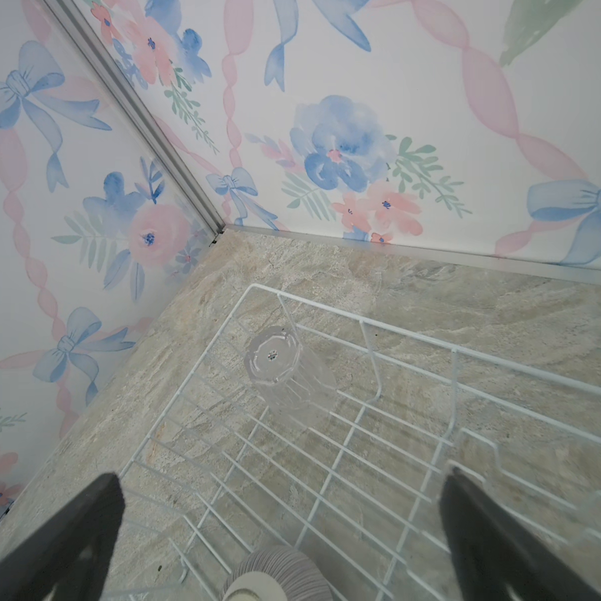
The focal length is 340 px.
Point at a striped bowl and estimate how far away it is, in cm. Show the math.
Pixel: (276, 572)
Opposite edges: (232, 572), (321, 572)
Span in pixels = 321 - 232 = 89 px
Physical span ≈ 7.6 cm
Depth = focal length * physical span / span in pixels = 340 * 7.6 / 89 = 29.0 cm
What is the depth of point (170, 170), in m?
0.712
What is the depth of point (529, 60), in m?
0.286
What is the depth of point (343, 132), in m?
0.441
